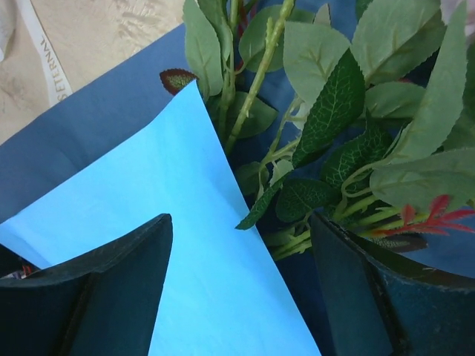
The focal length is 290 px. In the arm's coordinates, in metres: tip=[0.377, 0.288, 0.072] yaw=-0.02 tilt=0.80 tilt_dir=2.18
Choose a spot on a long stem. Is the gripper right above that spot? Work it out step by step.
Long stem: pixel (263, 64)
Going straight down, the gripper lands at: (284, 191)
Gap right in the picture ≈ 0.001 m
Gap up in the picture ≈ 0.075 m
Picture right, in the arm's axes = (cos(yaw), sin(yaw)) = (cos(-0.02), sin(-0.02)) = (1.000, -0.020)
Picture up, in the arm's axes = (-sin(yaw), cos(yaw)) = (0.020, 1.000)
Move = gap right × picture right + gap up × picture up = 0.001 × (1.000, -0.020) + 0.075 × (0.020, 1.000) = (0.003, 0.075) m
Target = tip + move = (0.377, 0.288) + (0.003, 0.075) = (0.380, 0.363) m
Length of the move = √(0.003² + 0.075²) = 0.075 m
Lined up (within 0.02 m)? 0.075 ≥ 0.02, so no
